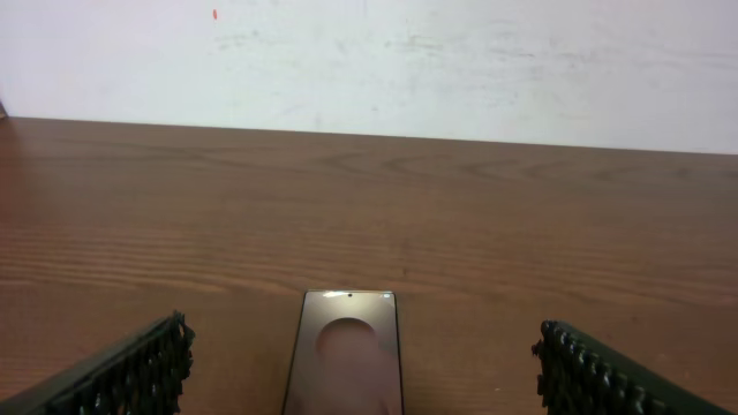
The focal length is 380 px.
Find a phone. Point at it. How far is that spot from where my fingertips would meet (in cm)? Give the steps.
Where the fingertips would meet: pixel (367, 340), depth ≈ 9.5 cm
Phone: pixel (344, 380), depth ≈ 25.8 cm
Ahead = object depth - fingertip depth = 25.8 - 9.5 = 16.3 cm
Right of the fingertips ≈ -1.8 cm
Down from the fingertips ≈ 8.6 cm
Straight-line distance = √(ahead² + right² + down²) = √(16.3² + (-1.8)² + 8.6²) = 18.5 cm
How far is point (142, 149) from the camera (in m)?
0.522
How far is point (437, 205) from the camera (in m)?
0.448
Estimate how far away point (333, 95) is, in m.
0.573
